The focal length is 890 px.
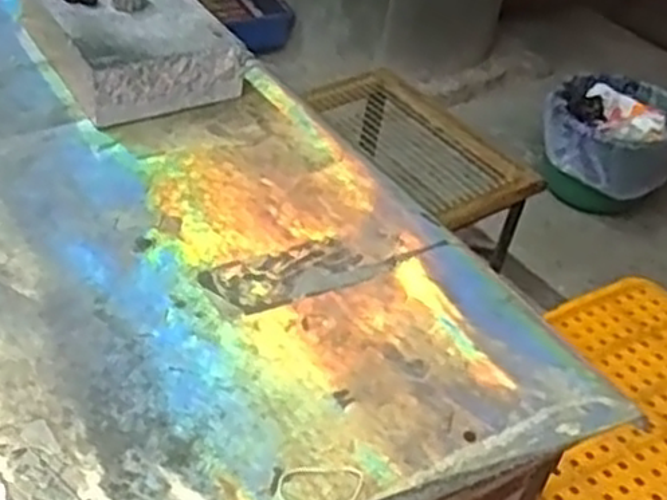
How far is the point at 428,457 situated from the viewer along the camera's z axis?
0.570 metres

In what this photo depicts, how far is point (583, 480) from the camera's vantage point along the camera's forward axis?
926 mm

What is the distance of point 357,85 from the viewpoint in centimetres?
133.5

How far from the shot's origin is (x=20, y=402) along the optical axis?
555mm

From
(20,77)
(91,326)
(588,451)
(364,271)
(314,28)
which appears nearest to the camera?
(91,326)

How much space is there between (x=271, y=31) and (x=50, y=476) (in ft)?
4.775

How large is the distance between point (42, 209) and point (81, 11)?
24.0 centimetres

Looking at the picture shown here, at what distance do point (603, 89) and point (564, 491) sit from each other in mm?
897

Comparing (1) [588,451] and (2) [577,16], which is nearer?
(1) [588,451]

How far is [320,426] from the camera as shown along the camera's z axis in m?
0.573

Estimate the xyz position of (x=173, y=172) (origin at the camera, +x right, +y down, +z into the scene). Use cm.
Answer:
(-13.6, -6.6, 74.8)

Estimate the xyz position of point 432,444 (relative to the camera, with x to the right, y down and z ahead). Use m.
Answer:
(0.062, 0.123, 0.578)

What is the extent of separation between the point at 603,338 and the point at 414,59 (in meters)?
0.827

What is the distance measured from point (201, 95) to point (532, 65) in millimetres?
1216

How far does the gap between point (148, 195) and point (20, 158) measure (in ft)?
0.396

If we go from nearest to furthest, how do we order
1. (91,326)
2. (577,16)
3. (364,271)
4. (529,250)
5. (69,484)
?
(69,484) < (91,326) < (364,271) < (529,250) < (577,16)

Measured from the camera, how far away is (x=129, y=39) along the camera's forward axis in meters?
0.796

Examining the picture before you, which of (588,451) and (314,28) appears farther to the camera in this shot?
(314,28)

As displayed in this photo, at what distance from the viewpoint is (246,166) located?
76.6 cm

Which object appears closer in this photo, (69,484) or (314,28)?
(69,484)

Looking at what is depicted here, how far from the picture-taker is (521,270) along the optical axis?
1.485 meters

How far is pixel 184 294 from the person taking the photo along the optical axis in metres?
0.642

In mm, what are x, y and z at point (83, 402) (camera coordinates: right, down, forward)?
(-161, 99, 561)
